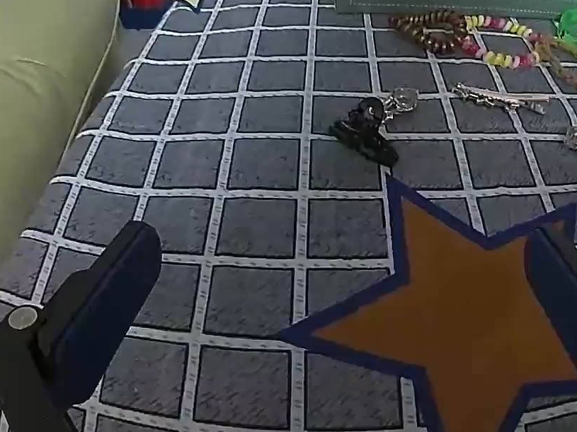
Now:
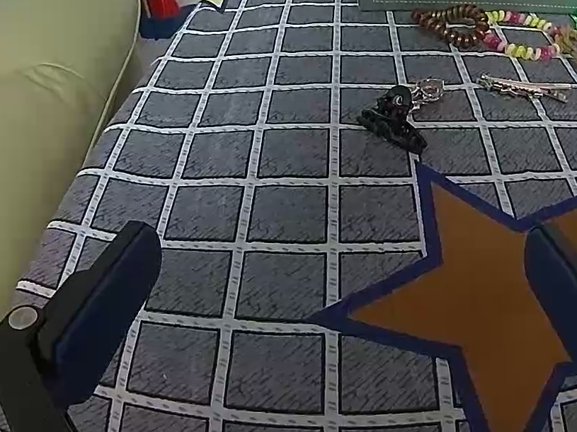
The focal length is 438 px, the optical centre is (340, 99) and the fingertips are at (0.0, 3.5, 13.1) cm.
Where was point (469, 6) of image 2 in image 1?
[447, 10]
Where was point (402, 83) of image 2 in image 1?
[375, 92]
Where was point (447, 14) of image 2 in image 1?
[425, 19]
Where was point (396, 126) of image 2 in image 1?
[367, 139]
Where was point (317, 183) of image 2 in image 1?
[286, 196]
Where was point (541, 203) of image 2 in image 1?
[514, 220]
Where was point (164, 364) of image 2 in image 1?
[135, 377]
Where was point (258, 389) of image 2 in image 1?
[225, 404]
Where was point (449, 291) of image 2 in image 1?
[415, 310]
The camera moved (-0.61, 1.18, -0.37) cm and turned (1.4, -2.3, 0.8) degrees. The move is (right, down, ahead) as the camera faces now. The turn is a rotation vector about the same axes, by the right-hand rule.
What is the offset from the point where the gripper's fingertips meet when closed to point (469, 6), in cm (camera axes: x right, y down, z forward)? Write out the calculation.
In image 1: (447, 10)
Lens distortion: too large to triangulate
Depth by eye ≈ 32.1 cm
Right of the camera ≈ 9.8 cm
Down from the camera ≈ -7.2 cm
From the fingertips = (right, down, depth) - fingertips = (9.8, -7.2, 32.1) - (0.0, 3.5, 13.1) = (9.8, -10.7, 19.0) cm
Would closing now pinch that exact spot? no
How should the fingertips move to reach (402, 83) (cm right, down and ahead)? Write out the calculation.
In image 1: (375, 92)
Lens distortion: small
With the camera's turn undone = (375, 92) rotated by (-1.4, 2.3, -0.8) degrees = (393, 102)
Parallax in y = 102 - 83 = 19 px
Pixels from centre = 102 - 99 = 3 px
Depth = (focal length × move down - pixels from centre × move ahead) / parallax = (438 × 1.18 - 3 × (-0.37)) / 19 = (516.84 - (-1.11)) / 19 = 517.95 / 19 = 27.3 cm
Right of the camera = (x - centre x) × depth / focal length = (402 - 340) × 27.3 / 438 = 3.9 cm
Down from the camera = (y - centre y) × depth / focal length = (83 - 99) × 27.3 / 438 = -1.0 cm
From the fingertips = (right, down, depth) - fingertips = (3.9, -1.0, 27.3) - (0.0, 3.5, 13.1) = (3.9, -4.5, 14.2) cm
Would closing now pinch that exact spot? no
